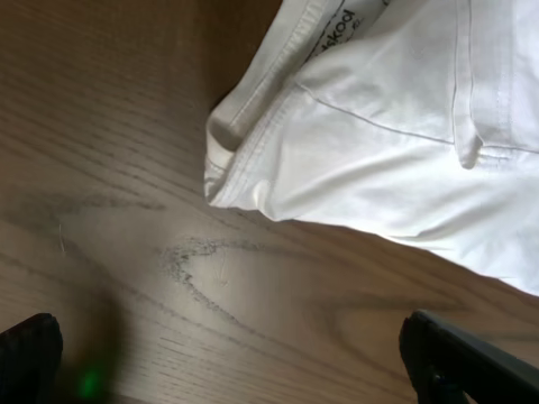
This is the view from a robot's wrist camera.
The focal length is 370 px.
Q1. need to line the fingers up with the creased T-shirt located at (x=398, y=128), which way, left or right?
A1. Right

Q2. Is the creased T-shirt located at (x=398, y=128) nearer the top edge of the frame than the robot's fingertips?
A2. Yes

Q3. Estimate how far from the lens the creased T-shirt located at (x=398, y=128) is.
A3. 19.1 cm

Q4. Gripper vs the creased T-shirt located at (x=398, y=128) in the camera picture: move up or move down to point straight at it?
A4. Up

